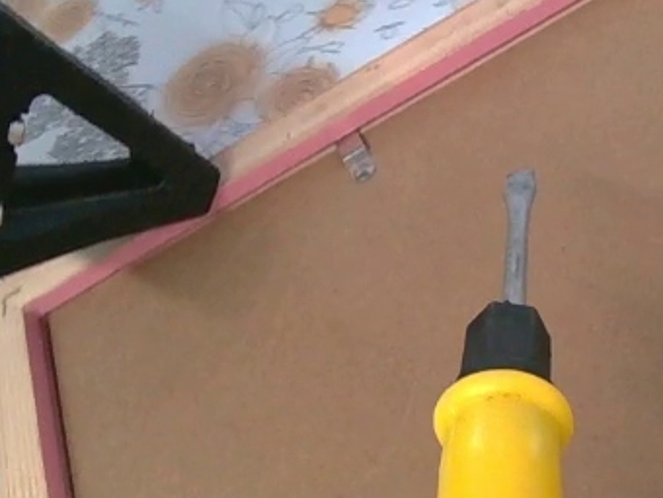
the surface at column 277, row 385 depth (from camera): 9 in
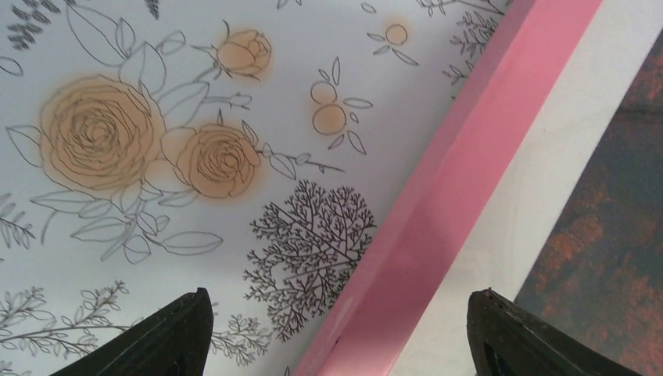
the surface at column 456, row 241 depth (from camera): 5 in
